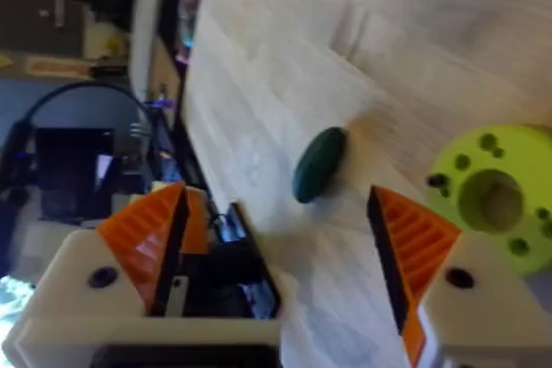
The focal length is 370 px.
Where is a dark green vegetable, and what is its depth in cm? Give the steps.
Position in the image: (320, 165)
Edge pixels: (299, 202), (337, 126)
Size in the image = sqrt((337 - 299)**2 + (202 - 126)**2) = 85 px
Real size ~ 8.7 cm
Depth = focal length * real size / size in the image = 370 * 8.7 / 85 = 37.9 cm
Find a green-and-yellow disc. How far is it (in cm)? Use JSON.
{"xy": [497, 194], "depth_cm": 22.0}
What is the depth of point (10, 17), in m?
2.31
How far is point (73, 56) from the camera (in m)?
2.53
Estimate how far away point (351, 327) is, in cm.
34.8
